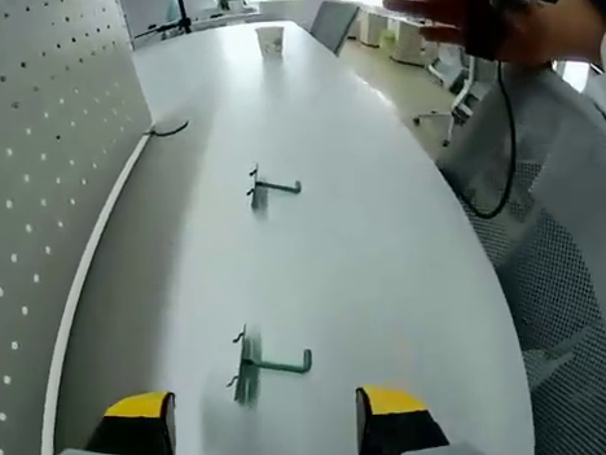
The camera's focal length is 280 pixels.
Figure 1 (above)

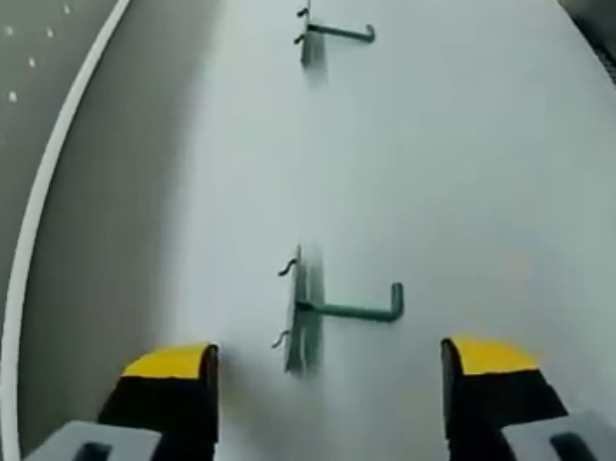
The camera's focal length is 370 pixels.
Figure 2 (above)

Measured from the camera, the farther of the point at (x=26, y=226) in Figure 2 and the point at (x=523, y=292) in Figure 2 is the point at (x=26, y=226) in Figure 2.
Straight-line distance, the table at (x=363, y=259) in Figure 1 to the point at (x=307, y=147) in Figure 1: 15.3 centimetres.
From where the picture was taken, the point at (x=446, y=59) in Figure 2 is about 17.8 centimetres away.
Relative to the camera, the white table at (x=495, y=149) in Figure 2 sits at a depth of 15.4 centimetres.
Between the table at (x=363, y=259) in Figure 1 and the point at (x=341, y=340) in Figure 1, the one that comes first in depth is the point at (x=341, y=340) in Figure 1.
